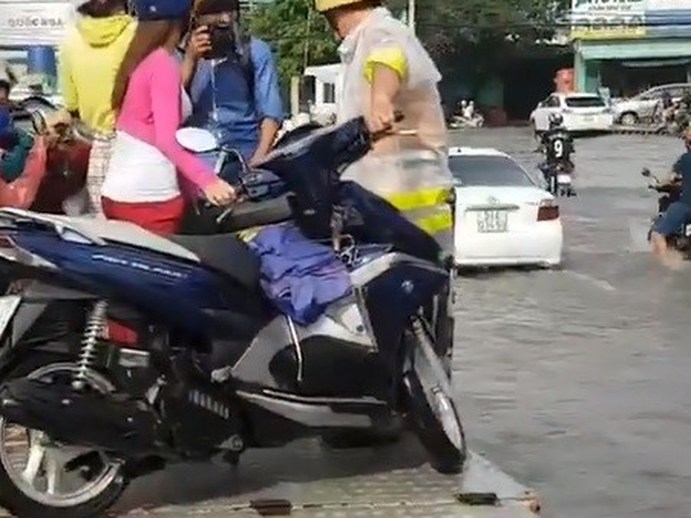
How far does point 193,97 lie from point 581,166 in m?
32.8

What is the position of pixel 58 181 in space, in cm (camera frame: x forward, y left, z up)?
(704, 125, 34)

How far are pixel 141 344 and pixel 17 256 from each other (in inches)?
19.5

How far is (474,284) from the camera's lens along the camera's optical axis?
1580cm

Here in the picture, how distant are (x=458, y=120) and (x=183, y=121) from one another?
59203 mm

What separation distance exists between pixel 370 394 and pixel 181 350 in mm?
701

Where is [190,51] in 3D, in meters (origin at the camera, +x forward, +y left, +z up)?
(6.56, 0.62, 0.84)

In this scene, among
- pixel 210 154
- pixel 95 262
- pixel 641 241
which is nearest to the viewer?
pixel 95 262

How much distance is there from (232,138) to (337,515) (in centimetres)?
226

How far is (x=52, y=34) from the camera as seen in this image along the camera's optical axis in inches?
2827

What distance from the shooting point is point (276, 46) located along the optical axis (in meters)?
67.5

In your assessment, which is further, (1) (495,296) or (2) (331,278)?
(1) (495,296)

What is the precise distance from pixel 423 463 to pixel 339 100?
1521mm

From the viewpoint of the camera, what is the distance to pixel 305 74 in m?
25.4

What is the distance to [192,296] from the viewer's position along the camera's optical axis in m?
5.23

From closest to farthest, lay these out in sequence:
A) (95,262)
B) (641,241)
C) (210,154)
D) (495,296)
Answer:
(95,262)
(210,154)
(495,296)
(641,241)

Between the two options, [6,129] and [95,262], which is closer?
[95,262]

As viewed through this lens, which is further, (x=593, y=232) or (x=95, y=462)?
(x=593, y=232)

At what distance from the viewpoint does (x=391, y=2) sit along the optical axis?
6700cm

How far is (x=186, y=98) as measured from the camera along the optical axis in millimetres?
6215

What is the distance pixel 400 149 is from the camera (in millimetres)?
6183

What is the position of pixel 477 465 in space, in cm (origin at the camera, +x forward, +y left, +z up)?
(591, -47, -74)

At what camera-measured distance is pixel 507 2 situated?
69.5 m
